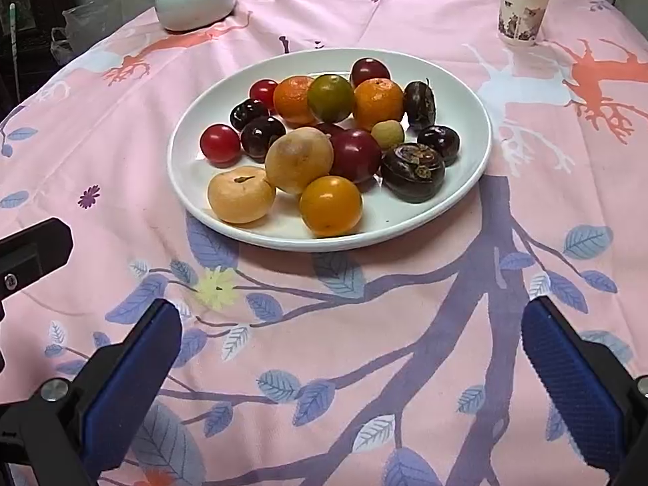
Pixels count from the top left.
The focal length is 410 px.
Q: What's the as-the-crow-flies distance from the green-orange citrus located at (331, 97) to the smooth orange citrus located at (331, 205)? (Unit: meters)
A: 0.10 m
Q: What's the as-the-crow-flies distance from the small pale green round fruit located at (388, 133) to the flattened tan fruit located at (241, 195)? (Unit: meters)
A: 0.12 m
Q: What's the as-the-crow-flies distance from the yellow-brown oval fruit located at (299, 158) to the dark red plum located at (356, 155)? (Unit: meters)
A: 0.04 m
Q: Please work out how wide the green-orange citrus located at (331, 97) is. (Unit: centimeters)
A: 4 cm
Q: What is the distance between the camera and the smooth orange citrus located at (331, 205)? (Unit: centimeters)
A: 25 cm
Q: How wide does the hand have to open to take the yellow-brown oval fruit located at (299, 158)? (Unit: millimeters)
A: 47 mm
